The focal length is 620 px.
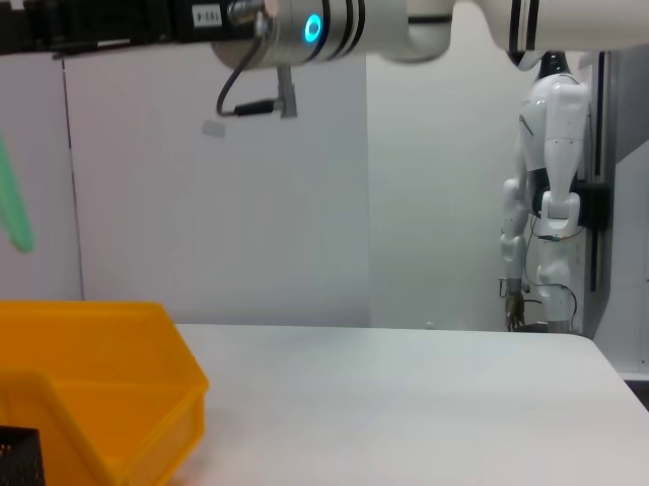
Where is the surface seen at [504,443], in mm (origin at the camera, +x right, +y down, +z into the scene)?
(141, 151, 472)

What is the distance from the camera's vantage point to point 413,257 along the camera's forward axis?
234.0 cm

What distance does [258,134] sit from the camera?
0.800m

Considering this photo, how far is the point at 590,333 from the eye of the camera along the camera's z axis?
1892 millimetres

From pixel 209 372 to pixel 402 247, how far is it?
175.4 cm

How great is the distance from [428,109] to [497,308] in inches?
30.94

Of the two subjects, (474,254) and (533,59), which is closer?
(533,59)

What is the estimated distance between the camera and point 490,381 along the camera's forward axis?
0.595 m

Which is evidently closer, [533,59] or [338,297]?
[338,297]

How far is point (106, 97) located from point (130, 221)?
0.537ft

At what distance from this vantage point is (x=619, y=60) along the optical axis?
1735 millimetres

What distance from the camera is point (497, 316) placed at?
234.1 cm

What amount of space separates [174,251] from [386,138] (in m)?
1.579

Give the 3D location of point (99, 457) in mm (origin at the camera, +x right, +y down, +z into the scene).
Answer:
(-110, 107, 315)

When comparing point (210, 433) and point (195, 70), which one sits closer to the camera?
point (210, 433)

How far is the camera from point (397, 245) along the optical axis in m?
2.339

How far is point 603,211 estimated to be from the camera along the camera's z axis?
1.826 meters
